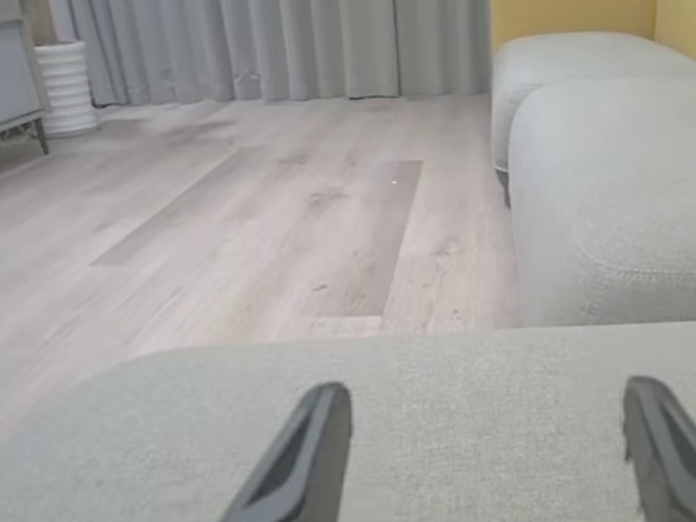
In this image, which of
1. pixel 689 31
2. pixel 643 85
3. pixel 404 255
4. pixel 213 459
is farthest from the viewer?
pixel 689 31

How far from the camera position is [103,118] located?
3.86m

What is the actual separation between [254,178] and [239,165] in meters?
0.20

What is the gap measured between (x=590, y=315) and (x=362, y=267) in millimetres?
983

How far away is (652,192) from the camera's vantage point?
77.0 centimetres

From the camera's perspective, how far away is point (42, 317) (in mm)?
1544

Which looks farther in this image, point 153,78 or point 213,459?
point 153,78

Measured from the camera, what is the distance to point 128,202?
91.42 inches

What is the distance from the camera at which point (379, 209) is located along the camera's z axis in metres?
2.02

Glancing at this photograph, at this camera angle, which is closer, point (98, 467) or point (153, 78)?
point (98, 467)

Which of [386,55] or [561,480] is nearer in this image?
[561,480]

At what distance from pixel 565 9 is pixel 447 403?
8.934 feet

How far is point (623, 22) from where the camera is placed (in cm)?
271.3

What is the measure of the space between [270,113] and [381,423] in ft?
11.26

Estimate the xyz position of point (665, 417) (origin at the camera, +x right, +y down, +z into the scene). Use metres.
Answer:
(0.042, 0.021, 0.087)

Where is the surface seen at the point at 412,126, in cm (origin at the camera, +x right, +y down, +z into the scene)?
(28.6, -57.6, 310.5)

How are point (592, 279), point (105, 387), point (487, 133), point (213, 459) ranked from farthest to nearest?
point (487, 133) > point (592, 279) > point (105, 387) > point (213, 459)

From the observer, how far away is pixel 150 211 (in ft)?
7.25

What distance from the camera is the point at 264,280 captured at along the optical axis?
1.62m

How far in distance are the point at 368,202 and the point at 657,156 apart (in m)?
1.24

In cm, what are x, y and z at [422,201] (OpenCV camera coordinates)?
(22.0, -17.3, 207.1)

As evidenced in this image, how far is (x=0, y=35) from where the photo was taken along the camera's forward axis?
285.2cm

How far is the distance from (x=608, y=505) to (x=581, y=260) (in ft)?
1.48
